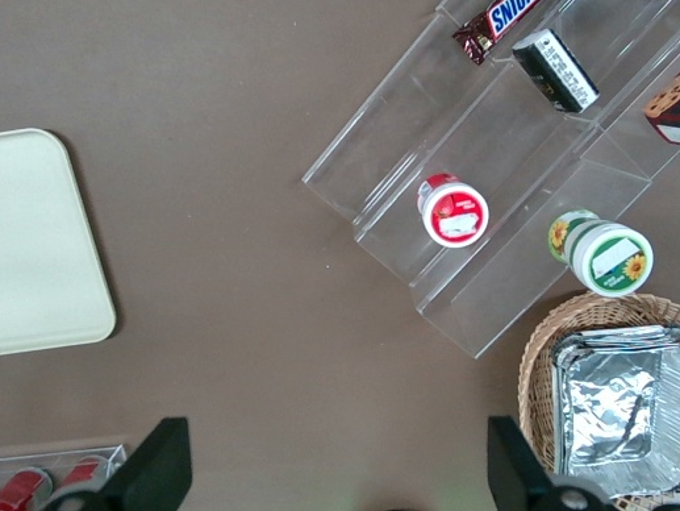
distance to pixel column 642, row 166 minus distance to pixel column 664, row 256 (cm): -9.3
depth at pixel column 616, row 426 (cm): 59.1
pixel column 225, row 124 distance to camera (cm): 57.0
